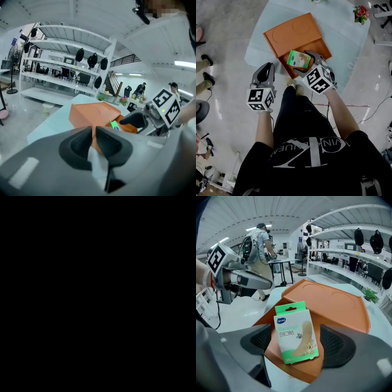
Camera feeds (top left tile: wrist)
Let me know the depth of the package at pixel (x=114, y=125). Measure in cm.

around 18.2 cm

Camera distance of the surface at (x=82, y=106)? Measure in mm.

around 236 mm

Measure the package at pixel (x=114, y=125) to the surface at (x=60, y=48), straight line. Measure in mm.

around 1864 mm

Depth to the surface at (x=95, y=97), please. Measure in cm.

around 132.4 cm

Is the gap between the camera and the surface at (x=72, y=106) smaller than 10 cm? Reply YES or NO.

NO

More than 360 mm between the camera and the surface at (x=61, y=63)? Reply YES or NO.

YES

